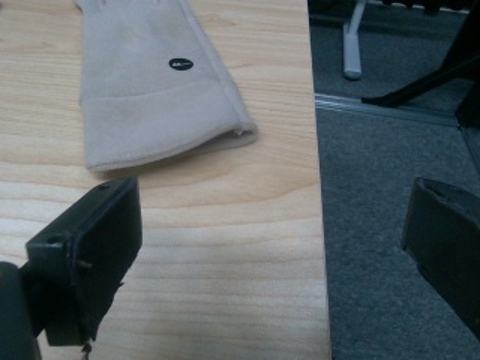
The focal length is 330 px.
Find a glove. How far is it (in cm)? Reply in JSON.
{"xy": [161, 101], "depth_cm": 17.7}
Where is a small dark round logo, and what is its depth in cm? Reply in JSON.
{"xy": [179, 63], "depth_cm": 19.7}
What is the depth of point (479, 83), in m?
1.123
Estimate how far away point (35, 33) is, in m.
0.243
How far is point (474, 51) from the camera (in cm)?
111.4
